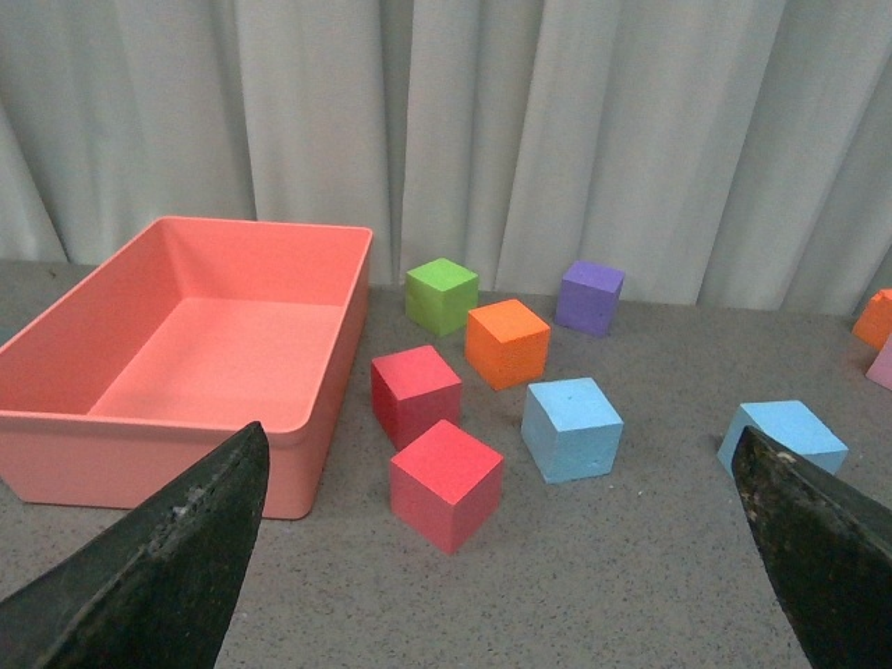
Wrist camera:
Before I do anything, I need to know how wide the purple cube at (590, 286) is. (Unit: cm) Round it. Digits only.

6

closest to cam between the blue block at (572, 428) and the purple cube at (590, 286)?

blue block

